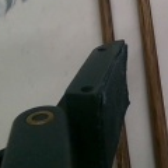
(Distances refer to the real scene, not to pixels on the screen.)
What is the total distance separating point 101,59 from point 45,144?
34 millimetres

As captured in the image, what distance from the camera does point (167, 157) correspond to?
13.3cm

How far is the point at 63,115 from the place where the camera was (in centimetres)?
7.5

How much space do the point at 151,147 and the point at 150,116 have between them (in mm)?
13

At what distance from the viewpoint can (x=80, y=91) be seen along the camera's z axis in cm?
7.6

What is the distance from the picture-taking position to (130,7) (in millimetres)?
134

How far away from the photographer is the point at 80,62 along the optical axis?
131 millimetres

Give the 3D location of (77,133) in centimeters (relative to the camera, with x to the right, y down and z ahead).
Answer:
(-0.1, 1.2, 7.9)

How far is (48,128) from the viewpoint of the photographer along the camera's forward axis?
72 millimetres

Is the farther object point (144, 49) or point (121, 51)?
point (144, 49)

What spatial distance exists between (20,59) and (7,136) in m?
0.029

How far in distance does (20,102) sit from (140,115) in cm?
4.9

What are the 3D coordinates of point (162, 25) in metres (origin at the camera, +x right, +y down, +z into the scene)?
(0.036, -0.027, 0.135)

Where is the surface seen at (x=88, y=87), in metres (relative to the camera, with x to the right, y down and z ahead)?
(0.002, 0.001, 0.078)

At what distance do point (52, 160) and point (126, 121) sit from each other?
74 mm

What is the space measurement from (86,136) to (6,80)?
59 mm

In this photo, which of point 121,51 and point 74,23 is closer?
point 121,51

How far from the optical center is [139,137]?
133 mm

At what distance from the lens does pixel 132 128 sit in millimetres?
132

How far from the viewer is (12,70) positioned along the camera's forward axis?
5.04 inches
